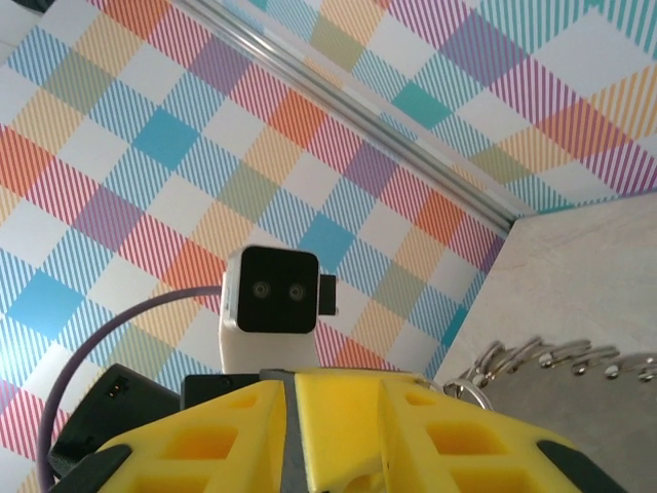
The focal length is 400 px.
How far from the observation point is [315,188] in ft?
2.565

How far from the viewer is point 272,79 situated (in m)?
0.778

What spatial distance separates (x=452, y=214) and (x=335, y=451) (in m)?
0.787

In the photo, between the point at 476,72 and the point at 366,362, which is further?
the point at 366,362

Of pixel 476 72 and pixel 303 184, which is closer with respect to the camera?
pixel 476 72

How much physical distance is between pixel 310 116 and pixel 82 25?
0.433 m

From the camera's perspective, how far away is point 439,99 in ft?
2.106

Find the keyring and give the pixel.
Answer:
[471, 386]

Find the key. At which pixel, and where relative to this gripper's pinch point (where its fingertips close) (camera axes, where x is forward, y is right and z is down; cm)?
[344, 432], offset (2.1, 0.4, 1.7)

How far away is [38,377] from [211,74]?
0.607m

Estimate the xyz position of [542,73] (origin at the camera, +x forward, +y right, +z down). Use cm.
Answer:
(49.3, 27.0, -21.5)

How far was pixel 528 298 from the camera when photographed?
2.081ft

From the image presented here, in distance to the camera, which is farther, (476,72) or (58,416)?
(58,416)

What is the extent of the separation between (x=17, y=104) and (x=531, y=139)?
0.841m

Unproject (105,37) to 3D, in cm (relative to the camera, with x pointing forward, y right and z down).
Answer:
(71.6, -39.2, -37.7)

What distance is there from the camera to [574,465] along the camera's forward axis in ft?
0.187

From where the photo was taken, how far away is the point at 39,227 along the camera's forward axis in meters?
0.676

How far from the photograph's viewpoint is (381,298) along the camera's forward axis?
794 mm

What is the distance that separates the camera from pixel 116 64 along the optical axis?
71.8cm
